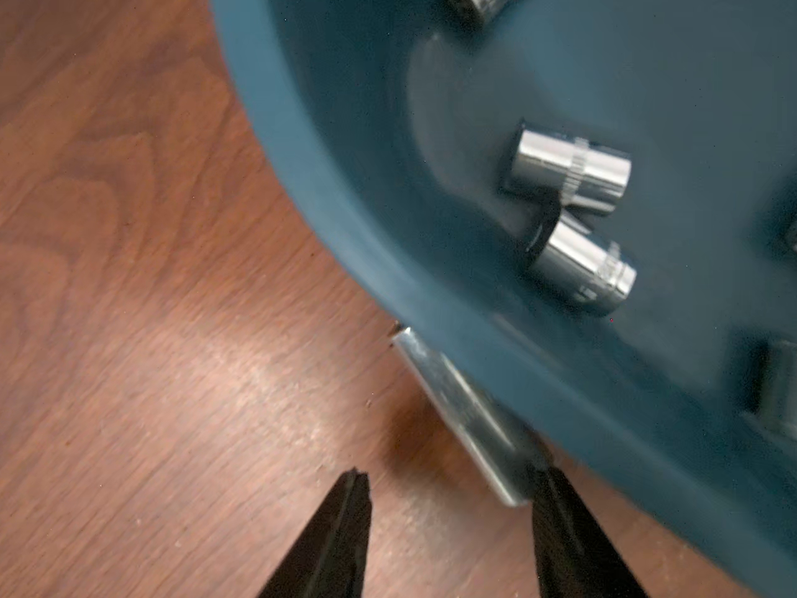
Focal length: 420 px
### How far should the end effector advance along its axis to be level with the shallow teal-blue plastic storage box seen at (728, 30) (mm)? Roughly is fine.
54 millimetres.

### does the long chrome cylindrical socket seen at (567, 168) fall within 37 millimetres of gripper tips
nope

### Say the move that gets the fingers lined up with the shallow teal-blue plastic storage box. Measure in mm. Roughly is fine.
66 millimetres to the right and 89 millimetres up, roughly.

